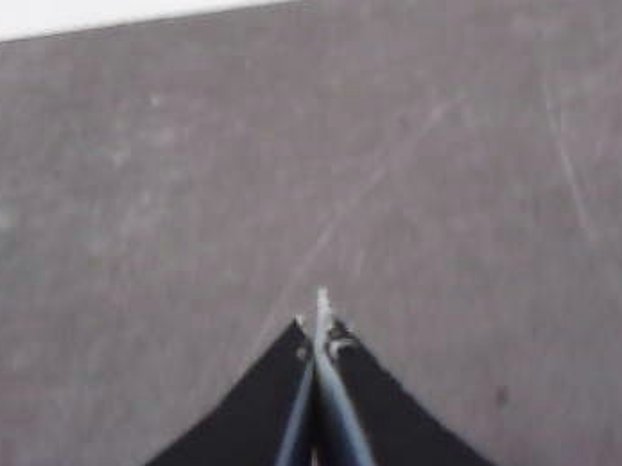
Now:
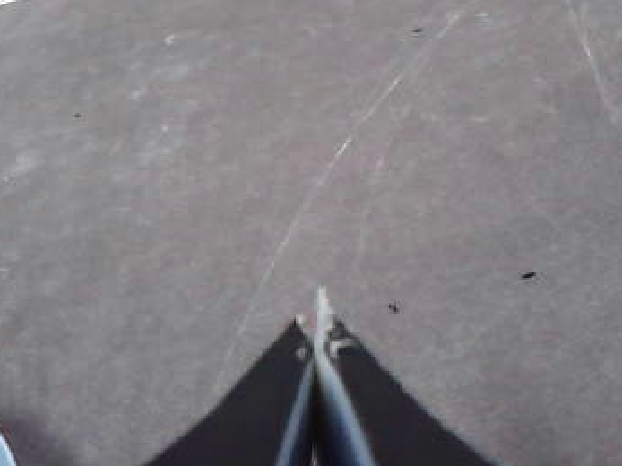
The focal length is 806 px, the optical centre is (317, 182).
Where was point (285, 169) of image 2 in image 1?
[266, 255]
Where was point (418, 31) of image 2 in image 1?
[403, 122]
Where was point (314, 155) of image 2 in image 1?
[296, 243]
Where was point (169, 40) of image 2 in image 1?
[155, 102]
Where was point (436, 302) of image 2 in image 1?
hidden
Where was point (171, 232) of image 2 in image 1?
[147, 312]
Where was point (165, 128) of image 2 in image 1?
[147, 198]
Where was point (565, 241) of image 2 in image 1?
[539, 363]
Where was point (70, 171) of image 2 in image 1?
[47, 234]
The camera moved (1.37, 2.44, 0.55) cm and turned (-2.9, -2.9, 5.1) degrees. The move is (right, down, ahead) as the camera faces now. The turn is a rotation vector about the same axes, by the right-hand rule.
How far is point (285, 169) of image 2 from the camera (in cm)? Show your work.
Same point in image 1: (266, 255)
Lens distortion: small
With the camera's turn undone = (266, 255) rotated by (2.9, 2.9, -5.1) degrees = (312, 216)
Parallax in y = 216 - 169 = 47 px
Pixels from centre = 216 - 182 = 34 px
Depth = (focal length * move down - pixels from centre * move ahead) / parallax = (806 * 2.44 - 34 * 0.55) / 47 = (1966.64 - 18.7) / 47 = 1947.94 / 47 = 41.4 cm
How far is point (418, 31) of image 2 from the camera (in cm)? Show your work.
Same point in image 1: (403, 122)
Lens distortion: small
With the camera's turn undone = (403, 122) rotated by (2.9, 2.9, -5.1) degrees = (437, 71)
Parallax in y = 71 - 31 = 40 px
Pixels from centre = 71 - 182 = -111 px
Depth = (focal length * move down - pixels from centre * move ahead) / parallax = (806 * 2.44 - (-111) * 0.55) / 40 = (1966.64 - (-61.05)) / 40 = 2027.69 / 40 = 50.7 cm
